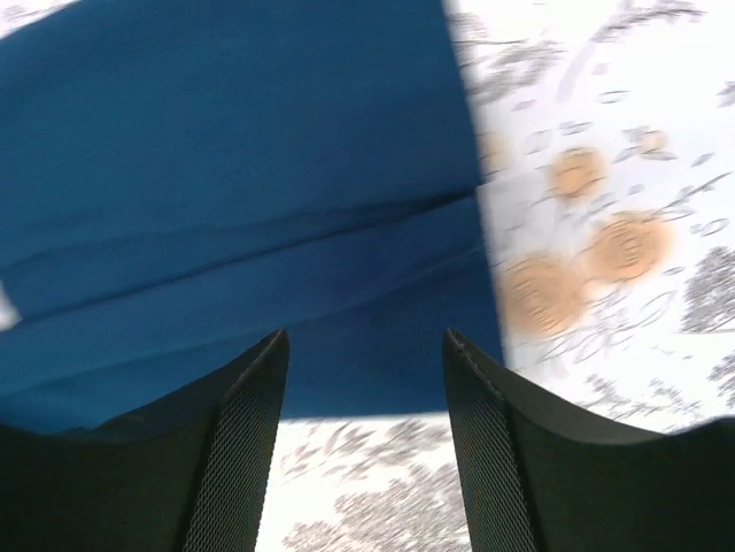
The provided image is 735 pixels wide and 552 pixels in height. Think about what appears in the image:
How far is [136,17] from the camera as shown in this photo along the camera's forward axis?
189 mm

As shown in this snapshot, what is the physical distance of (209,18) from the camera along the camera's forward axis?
0.184 meters

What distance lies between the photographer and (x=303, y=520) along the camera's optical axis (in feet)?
0.891

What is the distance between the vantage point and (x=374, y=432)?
0.789 feet

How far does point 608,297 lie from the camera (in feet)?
0.639

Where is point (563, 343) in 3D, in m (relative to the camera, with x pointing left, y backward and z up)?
(-0.089, -0.205, -0.028)

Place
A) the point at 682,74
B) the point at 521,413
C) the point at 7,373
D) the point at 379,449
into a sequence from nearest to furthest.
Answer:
the point at 521,413 → the point at 682,74 → the point at 379,449 → the point at 7,373

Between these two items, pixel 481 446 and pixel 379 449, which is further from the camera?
pixel 379 449

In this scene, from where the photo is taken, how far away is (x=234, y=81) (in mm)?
191

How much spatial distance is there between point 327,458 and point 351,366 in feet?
0.207

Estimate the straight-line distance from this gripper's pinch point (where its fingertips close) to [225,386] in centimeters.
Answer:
6.1

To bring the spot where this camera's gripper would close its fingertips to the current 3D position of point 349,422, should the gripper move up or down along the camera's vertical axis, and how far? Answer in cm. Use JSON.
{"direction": "down", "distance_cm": 5.6}

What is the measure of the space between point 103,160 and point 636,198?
0.777 ft

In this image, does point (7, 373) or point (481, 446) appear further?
point (7, 373)

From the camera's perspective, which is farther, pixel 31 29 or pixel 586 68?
pixel 31 29

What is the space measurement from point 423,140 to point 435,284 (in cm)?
6.3

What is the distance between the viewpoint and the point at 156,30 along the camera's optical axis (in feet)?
0.620

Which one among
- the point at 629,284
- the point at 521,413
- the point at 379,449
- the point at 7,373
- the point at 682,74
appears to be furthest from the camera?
the point at 7,373

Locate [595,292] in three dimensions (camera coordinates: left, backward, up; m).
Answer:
(-0.099, -0.195, -0.005)

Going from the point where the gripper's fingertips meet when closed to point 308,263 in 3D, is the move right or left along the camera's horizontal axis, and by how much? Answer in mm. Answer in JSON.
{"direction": "left", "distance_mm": 27}

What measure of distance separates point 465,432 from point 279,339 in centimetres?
6.0

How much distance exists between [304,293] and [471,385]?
0.126m

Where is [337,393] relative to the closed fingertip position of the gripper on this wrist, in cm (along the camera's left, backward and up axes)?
(1.5, -8.5, -3.9)

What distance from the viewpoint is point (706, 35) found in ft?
0.517

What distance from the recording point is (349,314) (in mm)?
218

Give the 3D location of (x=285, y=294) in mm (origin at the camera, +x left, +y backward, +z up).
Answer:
(40, -221, -7)

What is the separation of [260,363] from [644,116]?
0.166m
